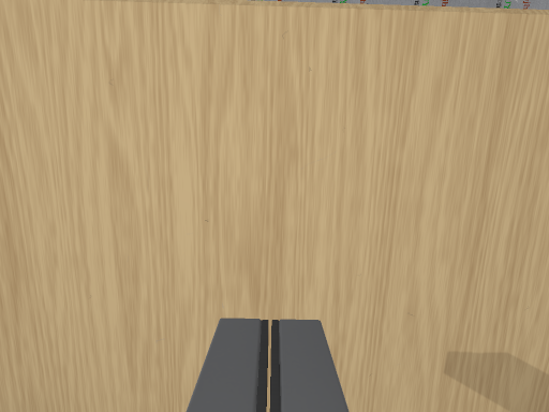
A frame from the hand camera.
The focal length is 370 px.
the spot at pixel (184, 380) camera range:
14.6 centimetres
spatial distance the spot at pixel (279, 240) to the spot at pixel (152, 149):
5.3 centimetres
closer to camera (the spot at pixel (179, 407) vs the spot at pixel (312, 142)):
The spot at pixel (312, 142)
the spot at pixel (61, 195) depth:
12.9 centimetres
